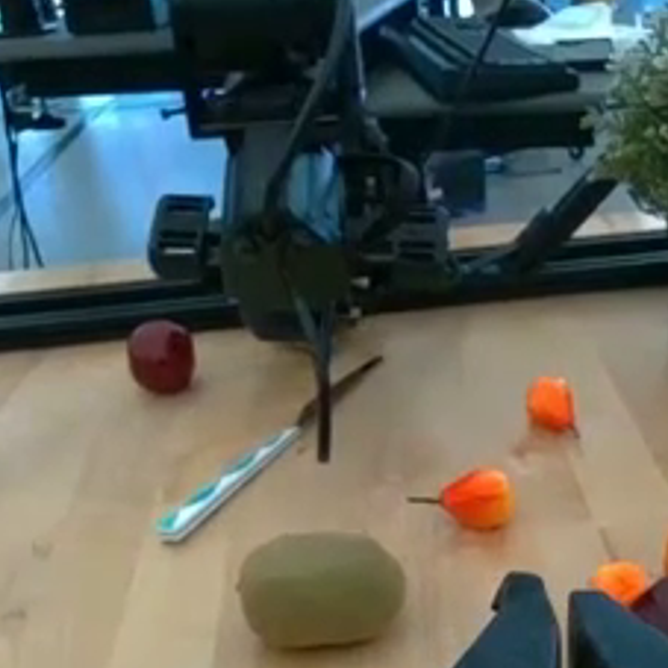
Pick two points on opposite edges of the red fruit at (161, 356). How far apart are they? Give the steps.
True size ≈ 5.0 cm
Edges: (161, 319), (161, 395)
Apparent size = 395 - 319 = 76 px
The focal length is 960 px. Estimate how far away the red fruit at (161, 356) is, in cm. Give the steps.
Distance = focal length · true size / apparent size = 960 · 5.0 / 76 = 63.2 cm
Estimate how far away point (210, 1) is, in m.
0.41
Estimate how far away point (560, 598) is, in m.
0.43
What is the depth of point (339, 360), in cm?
66.1
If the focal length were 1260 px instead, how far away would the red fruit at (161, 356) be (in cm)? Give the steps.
Distance = focal length · true size / apparent size = 1260 · 5.0 / 76 = 82.9 cm
